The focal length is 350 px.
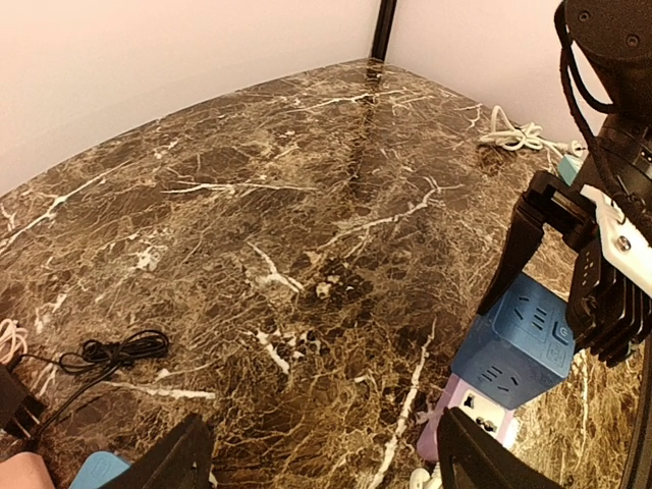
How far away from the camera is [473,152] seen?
492 mm

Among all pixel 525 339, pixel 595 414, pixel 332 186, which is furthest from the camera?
pixel 332 186

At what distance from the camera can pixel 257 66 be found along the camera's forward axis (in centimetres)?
58.8

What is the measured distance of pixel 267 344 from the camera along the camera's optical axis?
250 mm

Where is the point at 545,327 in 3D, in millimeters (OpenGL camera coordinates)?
(135, -48, -173)

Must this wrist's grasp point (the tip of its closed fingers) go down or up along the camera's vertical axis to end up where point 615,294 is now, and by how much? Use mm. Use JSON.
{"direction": "up", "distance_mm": 36}

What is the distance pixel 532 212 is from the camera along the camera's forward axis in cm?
16.7

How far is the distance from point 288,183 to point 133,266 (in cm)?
18.6

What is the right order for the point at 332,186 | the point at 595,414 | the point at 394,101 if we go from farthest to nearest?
the point at 394,101 → the point at 332,186 → the point at 595,414

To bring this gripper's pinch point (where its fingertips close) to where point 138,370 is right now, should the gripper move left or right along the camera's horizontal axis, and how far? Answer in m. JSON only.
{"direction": "left", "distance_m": 0.133}

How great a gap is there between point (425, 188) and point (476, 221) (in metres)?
0.073

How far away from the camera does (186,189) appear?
0.356 meters

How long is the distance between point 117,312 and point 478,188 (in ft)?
1.416

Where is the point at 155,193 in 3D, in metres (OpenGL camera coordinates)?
(-0.176, 0.057, -0.348)

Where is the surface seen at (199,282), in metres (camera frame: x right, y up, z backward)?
(-0.099, -0.031, -0.279)

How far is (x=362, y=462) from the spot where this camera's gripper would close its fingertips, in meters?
0.139

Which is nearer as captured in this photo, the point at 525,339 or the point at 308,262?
the point at 525,339

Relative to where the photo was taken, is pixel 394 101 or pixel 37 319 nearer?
pixel 37 319

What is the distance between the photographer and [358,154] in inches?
17.29

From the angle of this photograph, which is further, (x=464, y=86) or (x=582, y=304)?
(x=464, y=86)

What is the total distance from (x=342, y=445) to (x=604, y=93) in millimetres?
793

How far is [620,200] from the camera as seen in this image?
0.135 m

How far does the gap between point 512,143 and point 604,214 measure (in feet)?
1.546

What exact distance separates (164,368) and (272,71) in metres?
0.586

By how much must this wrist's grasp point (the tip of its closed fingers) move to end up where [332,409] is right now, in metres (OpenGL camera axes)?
(0.008, -0.057, -0.129)

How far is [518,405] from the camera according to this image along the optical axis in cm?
18.6

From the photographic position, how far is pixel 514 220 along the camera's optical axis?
0.170 meters
